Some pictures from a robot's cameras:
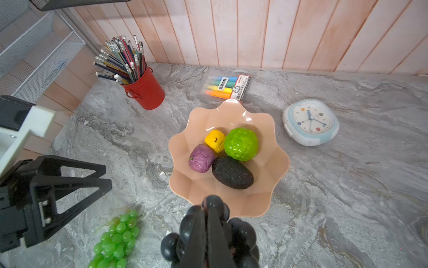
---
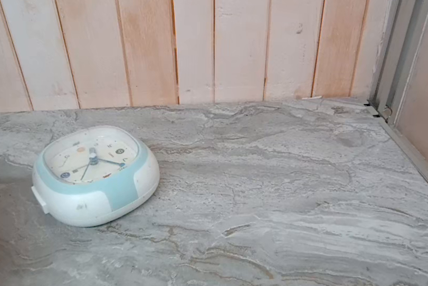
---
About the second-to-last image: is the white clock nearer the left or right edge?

Right.

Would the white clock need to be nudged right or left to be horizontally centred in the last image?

Right.

